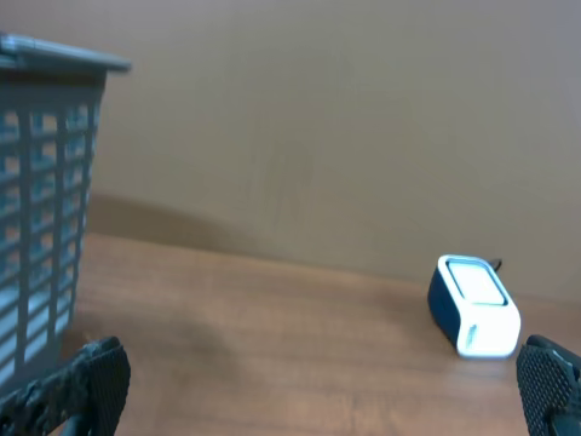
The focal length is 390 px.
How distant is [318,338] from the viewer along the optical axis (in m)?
0.478

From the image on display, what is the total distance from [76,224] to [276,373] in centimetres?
23.7

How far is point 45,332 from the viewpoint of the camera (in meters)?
0.344

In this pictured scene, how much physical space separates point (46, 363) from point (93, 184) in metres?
0.341

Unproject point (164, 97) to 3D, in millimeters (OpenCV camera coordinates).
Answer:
(-180, -174, 582)

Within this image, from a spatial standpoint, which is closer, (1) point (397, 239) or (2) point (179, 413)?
(2) point (179, 413)

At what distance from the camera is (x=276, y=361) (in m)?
0.431

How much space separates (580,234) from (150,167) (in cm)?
71.3

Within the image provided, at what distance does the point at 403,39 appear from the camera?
0.533m

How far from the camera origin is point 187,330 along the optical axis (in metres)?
0.461

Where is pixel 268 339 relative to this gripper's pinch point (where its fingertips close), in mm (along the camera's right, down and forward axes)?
(-33, 108, 368)

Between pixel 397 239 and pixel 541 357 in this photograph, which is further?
pixel 397 239

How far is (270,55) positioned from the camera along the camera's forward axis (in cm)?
55.2

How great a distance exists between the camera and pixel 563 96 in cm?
54.6

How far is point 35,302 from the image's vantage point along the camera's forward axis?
316 mm

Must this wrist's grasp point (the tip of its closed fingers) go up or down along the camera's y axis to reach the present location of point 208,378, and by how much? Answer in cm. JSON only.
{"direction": "down", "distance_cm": 12.4}

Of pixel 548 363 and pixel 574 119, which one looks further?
pixel 574 119

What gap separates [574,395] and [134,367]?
40.2 centimetres

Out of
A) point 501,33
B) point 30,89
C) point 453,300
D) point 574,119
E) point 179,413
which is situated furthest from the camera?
point 574,119

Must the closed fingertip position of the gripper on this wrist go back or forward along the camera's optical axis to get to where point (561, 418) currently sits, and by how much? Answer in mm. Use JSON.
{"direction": "back", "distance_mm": 18}

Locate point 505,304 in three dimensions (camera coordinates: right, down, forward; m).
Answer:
(0.281, 0.113, 0.488)

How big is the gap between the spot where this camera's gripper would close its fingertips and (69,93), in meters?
0.273

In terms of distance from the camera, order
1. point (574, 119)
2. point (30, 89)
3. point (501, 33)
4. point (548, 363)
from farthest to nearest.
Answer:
point (574, 119) > point (501, 33) > point (30, 89) > point (548, 363)

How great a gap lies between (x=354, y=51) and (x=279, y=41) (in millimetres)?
105

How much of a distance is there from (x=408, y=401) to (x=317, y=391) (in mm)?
96

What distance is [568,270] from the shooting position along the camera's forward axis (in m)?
0.649

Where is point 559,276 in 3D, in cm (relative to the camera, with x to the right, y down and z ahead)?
(47.8, 10.4, 65.3)
